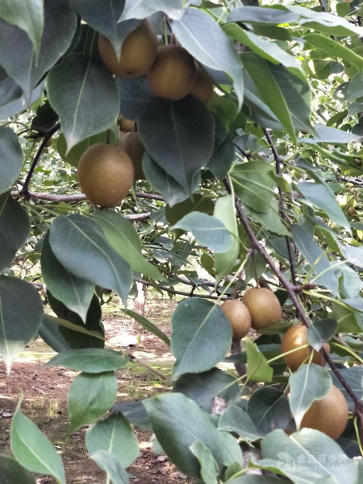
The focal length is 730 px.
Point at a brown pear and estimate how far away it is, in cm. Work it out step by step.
Pixel: (105, 174)
Edge pixels: (100, 142), (110, 207)
Size in the image = sqrt((110 - 100)**2 + (207 - 142)**2) = 66 px
True size ~ 6.3 cm
Depth = focal length * true size / size in the image = 730 * 6.3 / 66 = 69.7 cm
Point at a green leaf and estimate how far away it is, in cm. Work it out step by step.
Pixel: (208, 48)
Edge pixels: (183, 15), (242, 99)
Size in the image = sqrt((242 - 183)**2 + (99 - 15)**2) = 103 px
True size ~ 8.7 cm
Depth = focal length * true size / size in the image = 730 * 8.7 / 103 = 61.7 cm
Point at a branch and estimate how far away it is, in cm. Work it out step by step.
Pixel: (281, 204)
Edge pixels: (264, 128), (295, 284)
Size in the image = sqrt((295 - 264)**2 + (284 - 128)**2) = 159 px
True size ~ 18.4 cm
Depth = focal length * true size / size in the image = 730 * 18.4 / 159 = 84.5 cm
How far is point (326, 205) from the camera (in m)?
0.737
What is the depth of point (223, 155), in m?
0.750
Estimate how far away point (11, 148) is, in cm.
70.7
